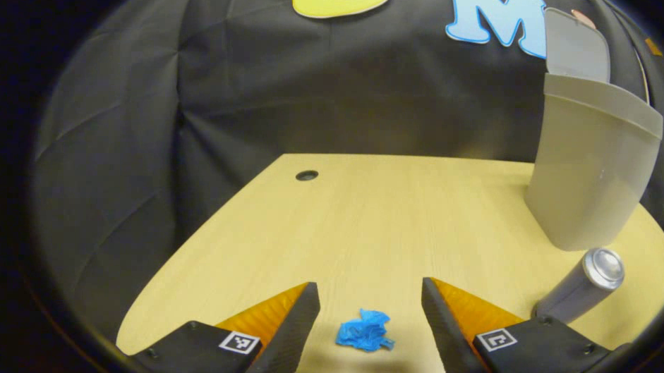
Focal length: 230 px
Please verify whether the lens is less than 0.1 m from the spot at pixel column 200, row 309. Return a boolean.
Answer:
false
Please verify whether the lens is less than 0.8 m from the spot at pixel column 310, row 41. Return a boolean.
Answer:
true
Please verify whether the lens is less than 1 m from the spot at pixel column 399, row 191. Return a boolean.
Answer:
true
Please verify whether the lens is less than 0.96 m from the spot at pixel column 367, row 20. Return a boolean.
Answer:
true
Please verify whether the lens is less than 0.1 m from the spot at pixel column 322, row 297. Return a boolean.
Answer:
false
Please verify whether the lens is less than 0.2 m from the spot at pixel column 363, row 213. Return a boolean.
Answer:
false
